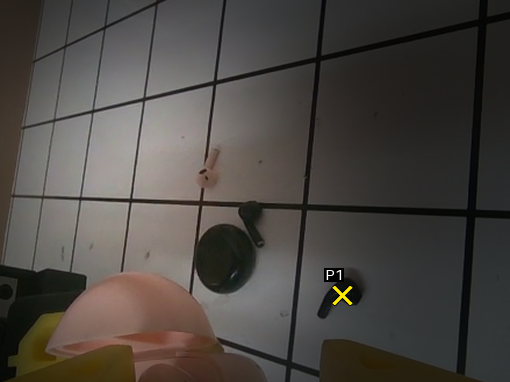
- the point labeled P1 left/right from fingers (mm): 69 right
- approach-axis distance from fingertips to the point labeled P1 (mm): 142
